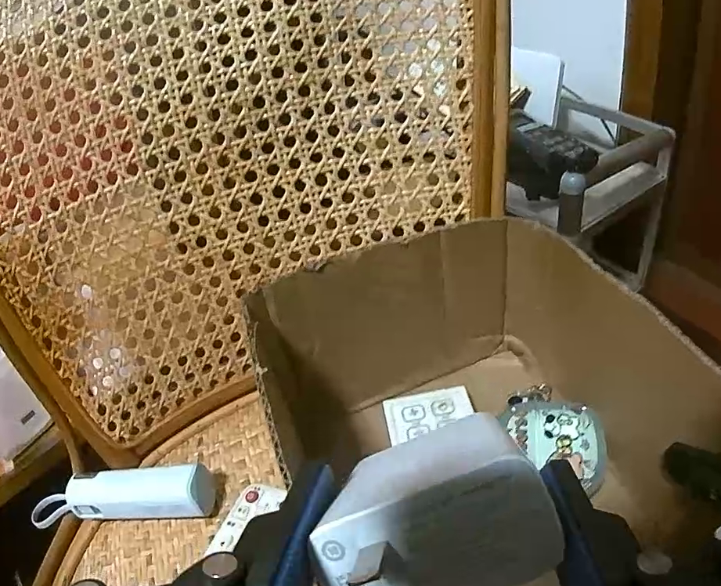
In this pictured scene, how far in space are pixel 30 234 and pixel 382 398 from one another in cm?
24.6

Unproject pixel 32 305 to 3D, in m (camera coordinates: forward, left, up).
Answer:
(0.252, 0.207, -0.001)

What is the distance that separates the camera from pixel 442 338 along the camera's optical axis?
293 mm

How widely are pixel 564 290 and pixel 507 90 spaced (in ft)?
0.45

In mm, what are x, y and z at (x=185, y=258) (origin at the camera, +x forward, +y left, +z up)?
(289, 110, 23)

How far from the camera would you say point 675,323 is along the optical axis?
0.89 metres

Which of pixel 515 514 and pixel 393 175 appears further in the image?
pixel 393 175

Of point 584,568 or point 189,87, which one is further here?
point 189,87

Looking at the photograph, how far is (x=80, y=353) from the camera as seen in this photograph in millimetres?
274

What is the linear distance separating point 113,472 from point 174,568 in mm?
76

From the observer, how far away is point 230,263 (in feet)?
0.98

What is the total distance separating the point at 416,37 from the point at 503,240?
0.447 feet

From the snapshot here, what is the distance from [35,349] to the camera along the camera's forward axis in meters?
0.26

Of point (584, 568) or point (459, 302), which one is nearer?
point (584, 568)

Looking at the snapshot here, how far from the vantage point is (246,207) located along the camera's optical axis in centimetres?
28.9

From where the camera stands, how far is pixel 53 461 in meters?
0.34

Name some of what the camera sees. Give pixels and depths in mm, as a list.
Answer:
- white charger (443,525): 83 mm

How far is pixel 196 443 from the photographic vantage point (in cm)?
32.1
